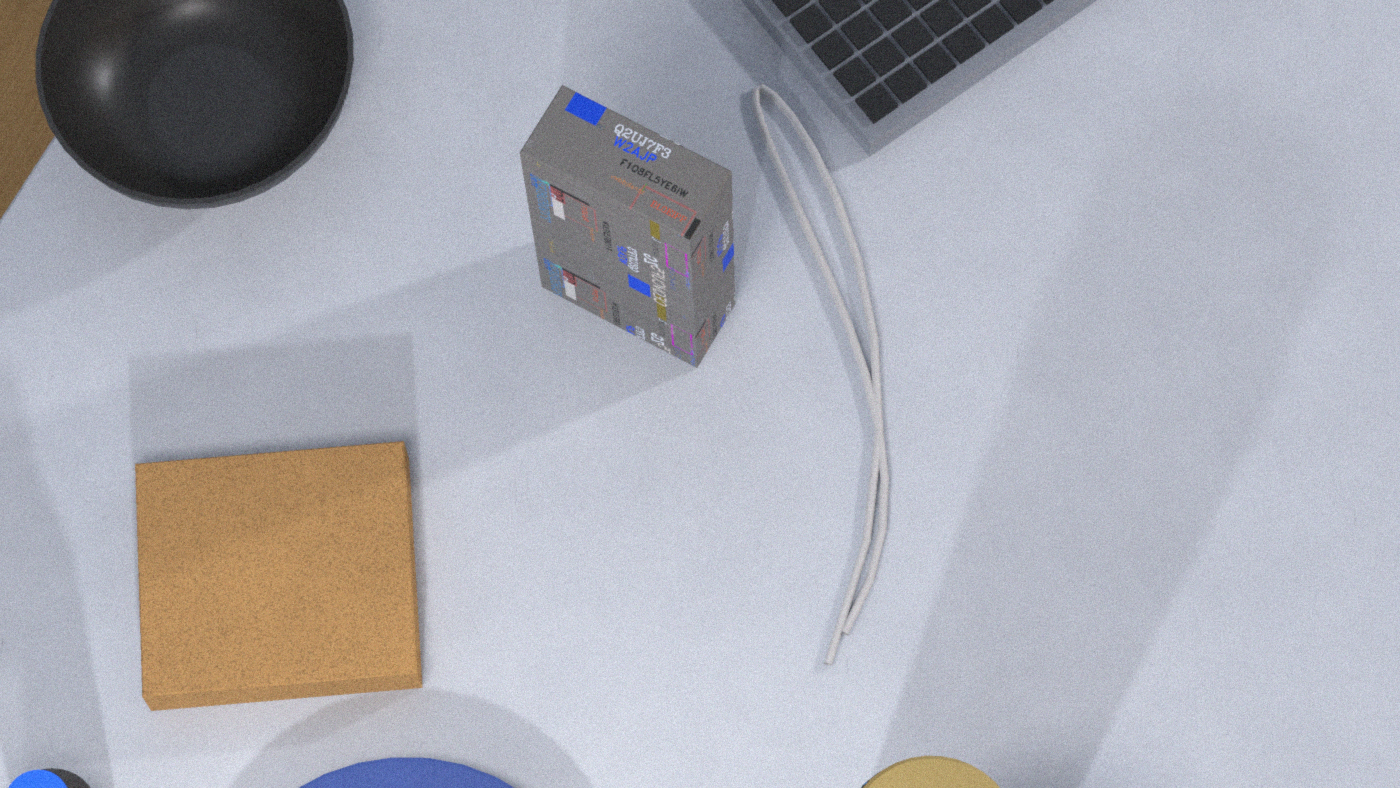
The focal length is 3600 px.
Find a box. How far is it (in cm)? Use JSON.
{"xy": [277, 576], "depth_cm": 177.3}
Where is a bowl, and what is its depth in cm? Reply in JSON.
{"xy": [193, 92], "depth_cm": 189.1}
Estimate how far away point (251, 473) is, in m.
1.792
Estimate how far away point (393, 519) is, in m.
1.782
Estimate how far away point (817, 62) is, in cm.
187.9
